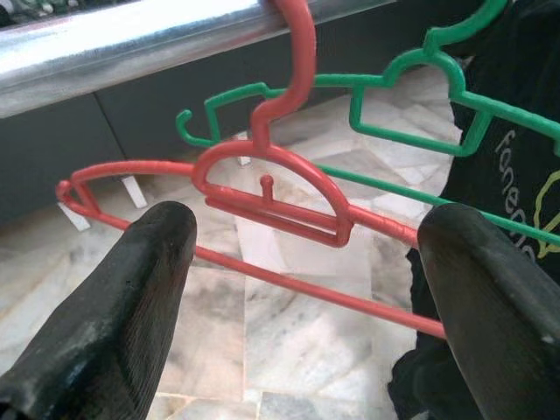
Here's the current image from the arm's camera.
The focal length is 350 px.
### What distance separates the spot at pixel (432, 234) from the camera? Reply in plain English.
Approximately 91 mm.

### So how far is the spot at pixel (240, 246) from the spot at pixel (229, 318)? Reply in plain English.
It's about 225 mm.

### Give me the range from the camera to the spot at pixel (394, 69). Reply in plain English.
200 mm, roughly.

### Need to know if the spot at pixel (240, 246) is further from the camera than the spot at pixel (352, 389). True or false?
True

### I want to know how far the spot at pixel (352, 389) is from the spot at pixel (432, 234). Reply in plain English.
784 mm or so.

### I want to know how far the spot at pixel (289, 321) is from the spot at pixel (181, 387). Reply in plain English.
About 288 mm apart.

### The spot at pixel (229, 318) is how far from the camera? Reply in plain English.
About 887 mm.

